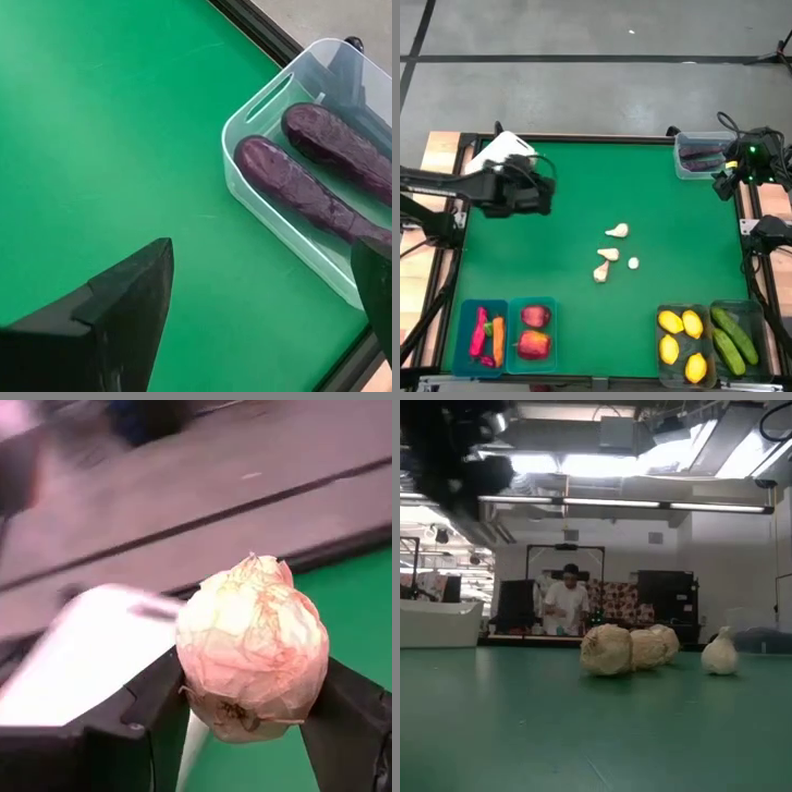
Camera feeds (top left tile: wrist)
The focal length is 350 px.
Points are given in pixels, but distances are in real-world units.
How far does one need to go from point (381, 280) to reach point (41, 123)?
0.324 m

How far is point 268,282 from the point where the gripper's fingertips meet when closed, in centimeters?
19.9

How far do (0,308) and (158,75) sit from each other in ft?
0.808

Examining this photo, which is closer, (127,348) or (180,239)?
(127,348)

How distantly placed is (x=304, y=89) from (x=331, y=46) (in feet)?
0.181

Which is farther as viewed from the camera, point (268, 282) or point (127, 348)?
point (268, 282)

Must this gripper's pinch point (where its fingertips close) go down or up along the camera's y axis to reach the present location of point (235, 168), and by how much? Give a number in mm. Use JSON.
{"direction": "up", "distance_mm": 39}

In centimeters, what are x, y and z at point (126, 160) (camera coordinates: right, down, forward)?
(-6.2, -3.2, 32.5)

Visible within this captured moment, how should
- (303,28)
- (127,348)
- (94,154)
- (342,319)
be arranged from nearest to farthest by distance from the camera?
(127,348) < (342,319) < (94,154) < (303,28)

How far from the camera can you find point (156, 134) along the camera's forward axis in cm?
33.2

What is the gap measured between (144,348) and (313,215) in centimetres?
22.0

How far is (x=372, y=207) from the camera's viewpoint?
0.304 metres

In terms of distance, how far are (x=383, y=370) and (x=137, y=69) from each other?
347 mm

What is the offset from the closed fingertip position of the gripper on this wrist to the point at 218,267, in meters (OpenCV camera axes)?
(0.000, 0.042, 0.190)

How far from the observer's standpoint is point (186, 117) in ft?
1.105

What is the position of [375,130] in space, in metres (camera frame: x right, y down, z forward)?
(0.164, -0.060, 0.309)

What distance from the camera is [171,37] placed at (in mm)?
362

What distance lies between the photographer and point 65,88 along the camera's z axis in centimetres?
34.5

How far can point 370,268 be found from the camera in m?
0.089

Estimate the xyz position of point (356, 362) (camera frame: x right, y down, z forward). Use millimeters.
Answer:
(130, 134, 273)

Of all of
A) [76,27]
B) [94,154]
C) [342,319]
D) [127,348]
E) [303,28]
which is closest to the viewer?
[127,348]

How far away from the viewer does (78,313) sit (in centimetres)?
6.4

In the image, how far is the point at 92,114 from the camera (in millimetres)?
337

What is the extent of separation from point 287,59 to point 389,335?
0.315 metres

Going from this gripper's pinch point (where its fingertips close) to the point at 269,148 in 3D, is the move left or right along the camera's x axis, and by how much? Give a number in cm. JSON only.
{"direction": "right", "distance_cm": 4.0}

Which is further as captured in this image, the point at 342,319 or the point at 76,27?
the point at 76,27

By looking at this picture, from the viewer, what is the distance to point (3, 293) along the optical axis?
0.293 metres
